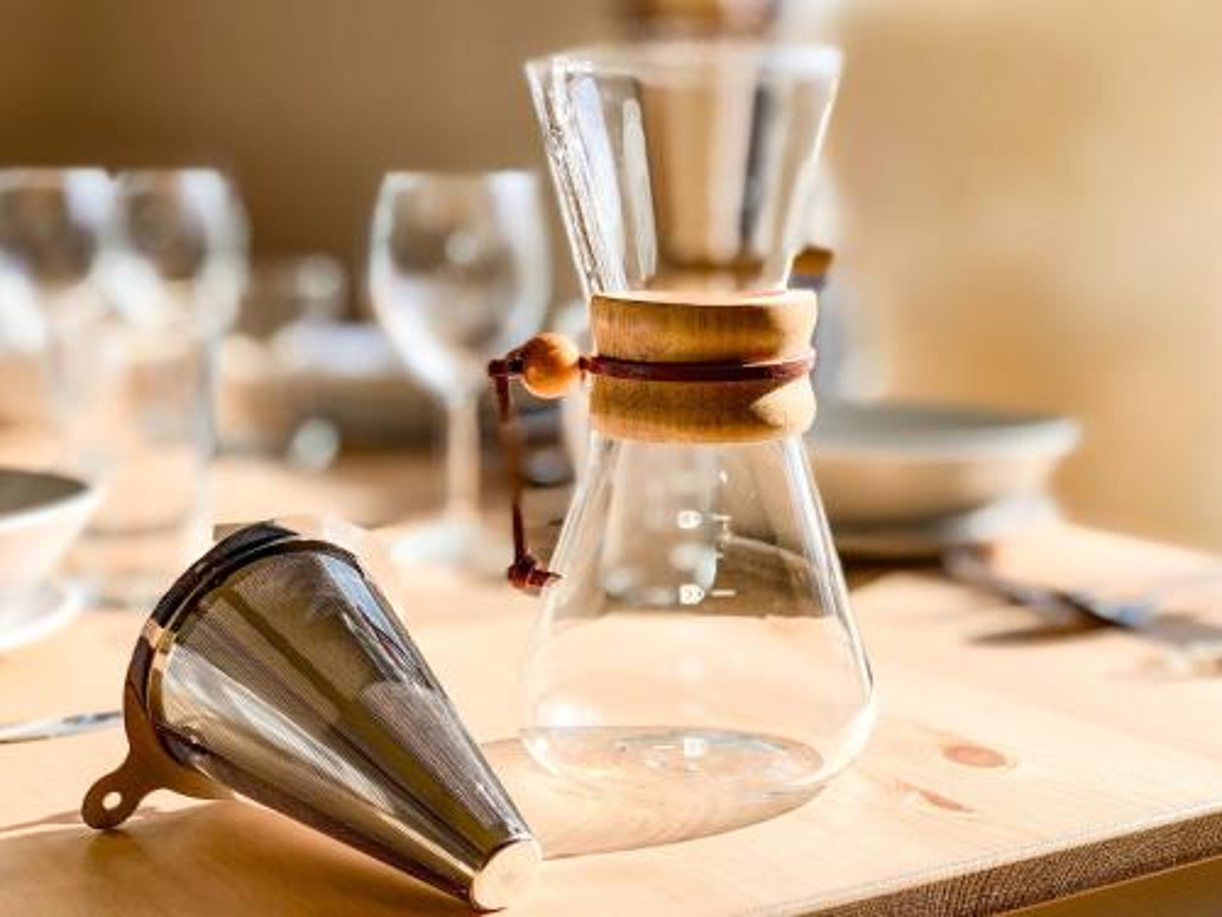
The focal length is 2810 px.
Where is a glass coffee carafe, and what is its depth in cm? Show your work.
Location: (678, 453)
Endpoints: (678, 42), (700, 798)
Span in pixels = sqrt((700 - 678)**2 + (798 - 42)**2) = 756 px
True span ~ 21.0 cm
Distance = focal length * true span / span in pixels = 2810 * 21.0 / 756 = 78.1 cm
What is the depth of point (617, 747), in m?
0.779
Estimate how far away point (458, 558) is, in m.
1.067
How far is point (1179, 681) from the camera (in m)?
0.888
